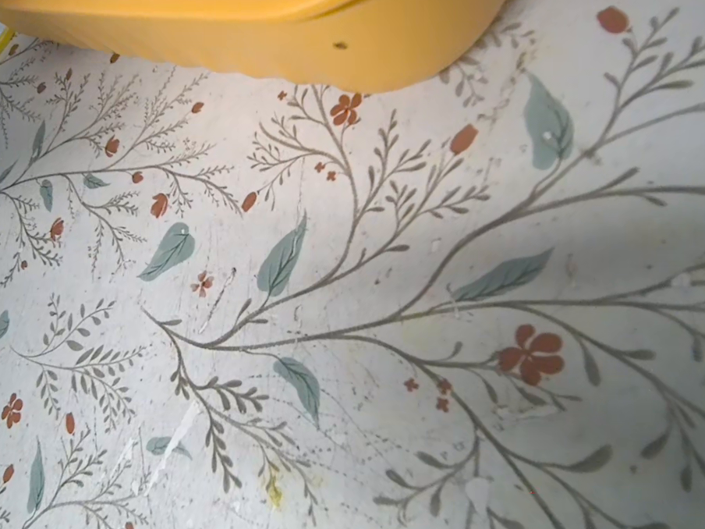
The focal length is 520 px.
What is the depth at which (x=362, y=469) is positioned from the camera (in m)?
0.17

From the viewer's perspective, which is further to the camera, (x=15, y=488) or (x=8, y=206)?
(x=8, y=206)

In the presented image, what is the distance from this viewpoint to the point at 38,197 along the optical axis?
0.917ft

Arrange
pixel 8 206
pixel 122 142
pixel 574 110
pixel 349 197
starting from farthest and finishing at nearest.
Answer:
1. pixel 8 206
2. pixel 122 142
3. pixel 349 197
4. pixel 574 110

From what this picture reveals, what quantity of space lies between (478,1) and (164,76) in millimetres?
166

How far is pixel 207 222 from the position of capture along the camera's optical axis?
8.75 inches

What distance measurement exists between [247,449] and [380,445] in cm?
5.0

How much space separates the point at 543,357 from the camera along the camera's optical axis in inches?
6.24

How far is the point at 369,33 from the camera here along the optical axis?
149mm

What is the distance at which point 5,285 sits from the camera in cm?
27.1

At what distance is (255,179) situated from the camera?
21.7 centimetres

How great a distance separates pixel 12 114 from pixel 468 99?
294 mm

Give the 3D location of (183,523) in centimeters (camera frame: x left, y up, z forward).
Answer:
(6.4, -9.1, 18.6)

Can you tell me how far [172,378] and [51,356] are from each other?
0.08m

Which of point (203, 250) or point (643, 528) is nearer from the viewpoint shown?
point (643, 528)

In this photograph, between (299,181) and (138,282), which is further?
(138,282)

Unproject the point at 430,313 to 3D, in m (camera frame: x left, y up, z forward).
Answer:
(-0.023, -0.015, 0.174)

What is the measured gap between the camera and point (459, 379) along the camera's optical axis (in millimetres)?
165

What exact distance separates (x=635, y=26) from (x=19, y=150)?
316mm

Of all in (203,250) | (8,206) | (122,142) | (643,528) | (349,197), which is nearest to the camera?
(643,528)

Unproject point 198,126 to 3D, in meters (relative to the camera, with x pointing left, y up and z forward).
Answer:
(0.074, 0.061, 0.240)

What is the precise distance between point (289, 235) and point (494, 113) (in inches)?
3.16

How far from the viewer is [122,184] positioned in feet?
0.83
